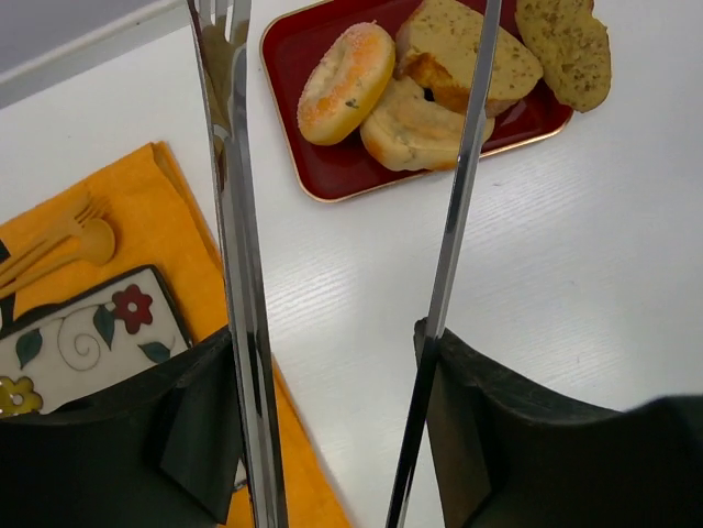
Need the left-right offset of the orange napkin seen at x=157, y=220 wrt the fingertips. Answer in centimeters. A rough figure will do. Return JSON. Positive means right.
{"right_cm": -17}
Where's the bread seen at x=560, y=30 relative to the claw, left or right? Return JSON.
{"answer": "right"}
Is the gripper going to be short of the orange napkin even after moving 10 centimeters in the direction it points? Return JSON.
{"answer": true}
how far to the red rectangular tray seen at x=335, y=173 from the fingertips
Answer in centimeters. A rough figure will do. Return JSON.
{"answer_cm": 24}
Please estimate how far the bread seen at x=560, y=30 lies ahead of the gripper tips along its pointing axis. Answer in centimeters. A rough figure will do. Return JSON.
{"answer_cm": 25}
